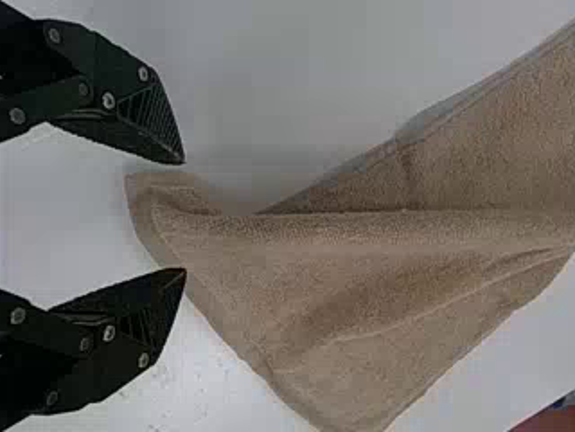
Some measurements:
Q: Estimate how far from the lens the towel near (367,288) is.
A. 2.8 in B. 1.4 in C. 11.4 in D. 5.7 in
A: C
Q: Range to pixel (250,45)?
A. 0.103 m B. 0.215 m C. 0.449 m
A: B
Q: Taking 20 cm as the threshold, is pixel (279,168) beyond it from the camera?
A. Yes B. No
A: A
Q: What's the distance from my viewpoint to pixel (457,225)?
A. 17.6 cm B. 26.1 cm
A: B
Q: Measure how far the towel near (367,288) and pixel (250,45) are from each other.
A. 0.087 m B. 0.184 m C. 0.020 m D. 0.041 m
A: B
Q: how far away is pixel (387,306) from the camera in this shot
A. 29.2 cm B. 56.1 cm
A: A
